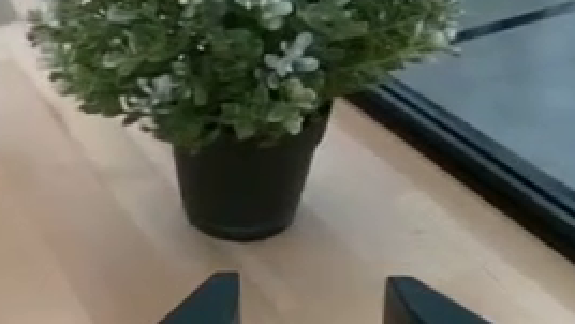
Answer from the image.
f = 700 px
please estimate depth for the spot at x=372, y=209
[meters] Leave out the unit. 0.405
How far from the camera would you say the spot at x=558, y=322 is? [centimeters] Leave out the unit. 34.3
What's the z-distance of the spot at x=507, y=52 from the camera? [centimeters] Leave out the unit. 269.0
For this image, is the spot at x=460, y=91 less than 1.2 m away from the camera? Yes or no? no
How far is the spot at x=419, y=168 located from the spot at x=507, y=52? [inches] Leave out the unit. 94.5
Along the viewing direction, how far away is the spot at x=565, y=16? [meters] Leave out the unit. 3.036
